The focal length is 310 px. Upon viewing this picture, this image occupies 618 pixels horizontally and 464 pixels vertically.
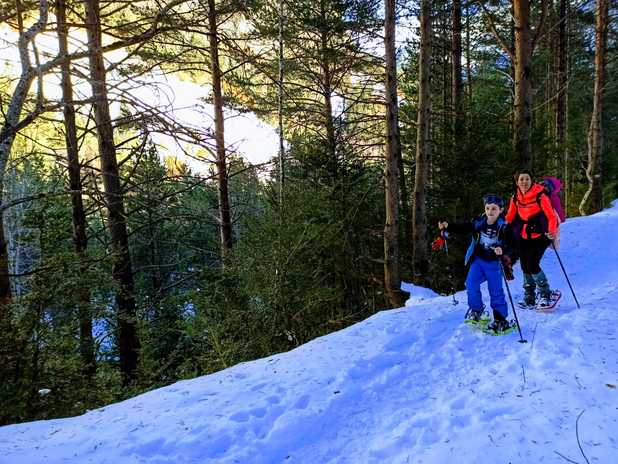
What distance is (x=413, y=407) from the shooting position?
9.51 feet

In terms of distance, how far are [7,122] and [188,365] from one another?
5765 millimetres

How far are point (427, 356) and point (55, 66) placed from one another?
518 centimetres

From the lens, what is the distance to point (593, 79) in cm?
1567

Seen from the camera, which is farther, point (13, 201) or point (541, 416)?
point (13, 201)

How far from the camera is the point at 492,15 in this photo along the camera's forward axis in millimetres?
10797

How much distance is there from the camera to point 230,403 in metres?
3.14

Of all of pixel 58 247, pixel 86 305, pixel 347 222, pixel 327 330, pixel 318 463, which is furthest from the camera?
pixel 347 222

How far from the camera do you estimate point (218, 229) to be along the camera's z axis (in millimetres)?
13508

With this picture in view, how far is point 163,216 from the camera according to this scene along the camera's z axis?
3.90 m

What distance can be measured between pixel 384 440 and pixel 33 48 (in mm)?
4940

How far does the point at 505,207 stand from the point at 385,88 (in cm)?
854

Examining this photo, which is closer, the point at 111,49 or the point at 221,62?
the point at 111,49

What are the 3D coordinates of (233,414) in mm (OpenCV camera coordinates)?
(-717, 1730, 2916)

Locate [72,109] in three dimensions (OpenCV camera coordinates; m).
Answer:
(-5.10, -2.63, 6.63)

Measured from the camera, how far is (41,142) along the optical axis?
893 cm

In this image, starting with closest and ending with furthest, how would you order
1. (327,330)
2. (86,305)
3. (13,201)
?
(13,201), (86,305), (327,330)

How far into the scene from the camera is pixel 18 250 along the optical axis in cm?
1925

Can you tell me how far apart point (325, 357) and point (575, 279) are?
5.51 meters

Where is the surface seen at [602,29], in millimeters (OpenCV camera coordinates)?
(11944, -8233, 12531)

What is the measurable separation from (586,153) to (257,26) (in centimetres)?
2528

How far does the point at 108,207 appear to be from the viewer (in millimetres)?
5168
